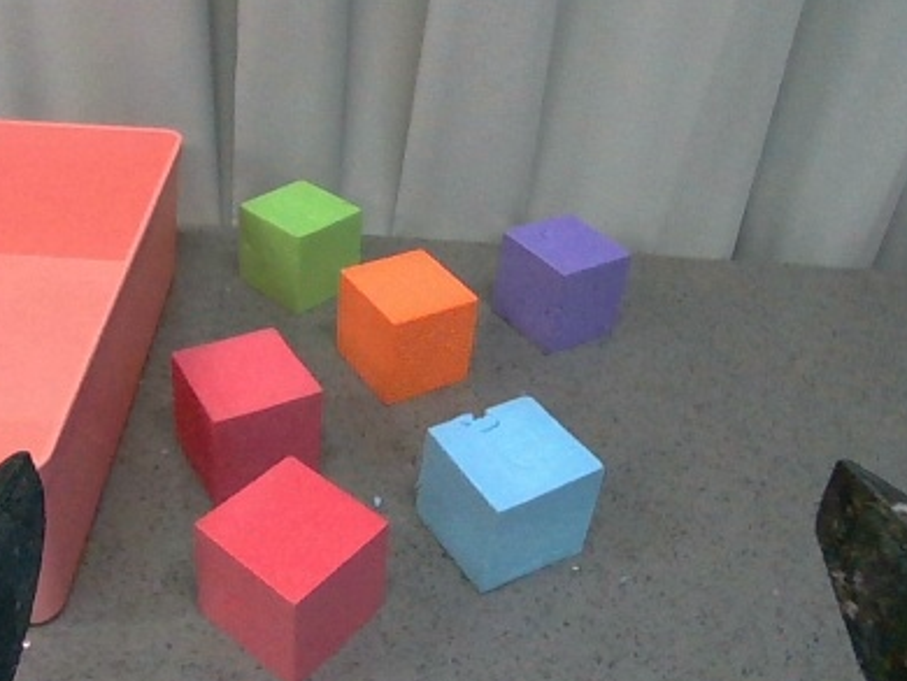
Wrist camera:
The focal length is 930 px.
Input: Printing this photo line by line beginning at the top, would the pink cube near 289,556 start printing earlier than the purple cube near 563,273?
Options: no | yes
Output: no
Input: If the pink cube near 289,556 and the purple cube near 563,273 were slid sideways until both sat on one line of sight from the camera, which would be hidden behind the other, the pink cube near 289,556 or the purple cube near 563,273?
Options: the purple cube | the pink cube
Output: the purple cube
Input: Towing the purple cube near 563,273 and the pink cube near 289,556 away from the lens together, is the purple cube near 563,273 the trailing one?
Options: yes | no
Output: no
Input: Discarding the one that sits lower in the picture, which of the marked blue block near 508,482 or the purple cube near 563,273 is kept?
Options: the marked blue block | the purple cube
Output: the purple cube
Input: An arm moving in from the image's left side grabs the first object it reaches horizontally. Which is it, the pink cube near 289,556 or the purple cube near 563,273?
Options: the pink cube | the purple cube
Output: the pink cube
Input: To slide the pink cube near 289,556 toward the purple cube near 563,273, which way do I push it, right or left, from the camera's view?
Options: right | left
Output: right
